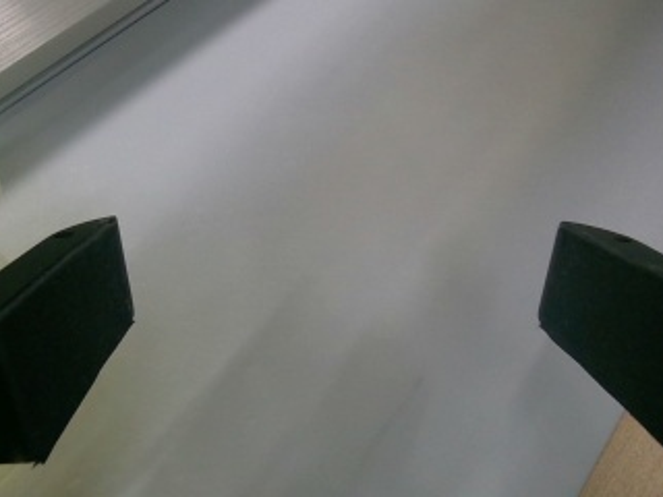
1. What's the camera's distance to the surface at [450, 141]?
6.7 inches
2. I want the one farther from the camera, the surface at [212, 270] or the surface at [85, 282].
the surface at [212, 270]
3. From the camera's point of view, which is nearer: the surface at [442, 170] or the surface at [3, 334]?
the surface at [3, 334]
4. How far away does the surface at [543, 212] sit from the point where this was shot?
6.1 inches
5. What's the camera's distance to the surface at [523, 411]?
4.8 inches
